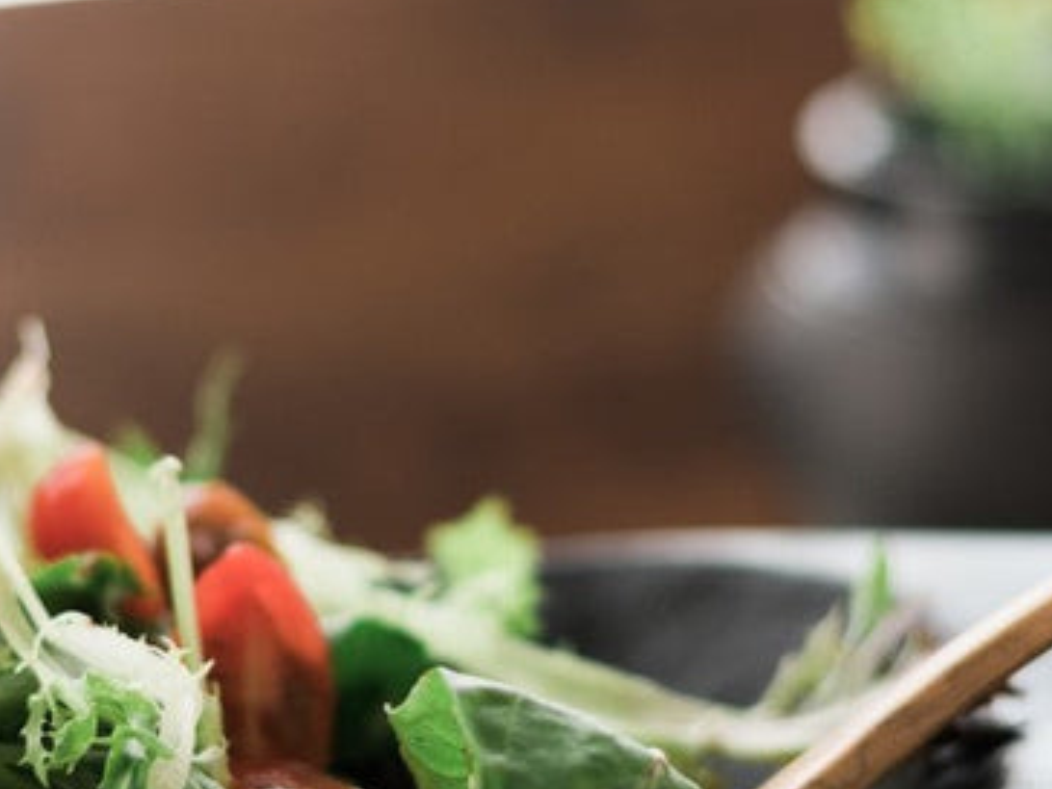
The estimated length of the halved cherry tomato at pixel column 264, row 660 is 3 centimetres.
